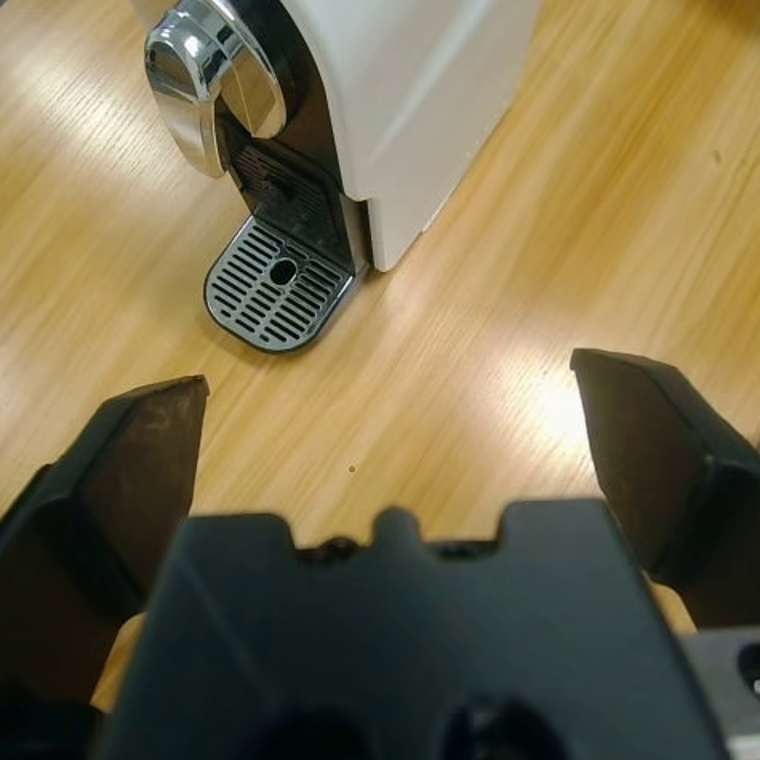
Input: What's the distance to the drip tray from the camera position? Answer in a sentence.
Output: Measured from the camera, the drip tray is 31.1 cm away.
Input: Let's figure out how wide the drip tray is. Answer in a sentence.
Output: To fit around the drip tray, the fingers should spread 8.5 cm.
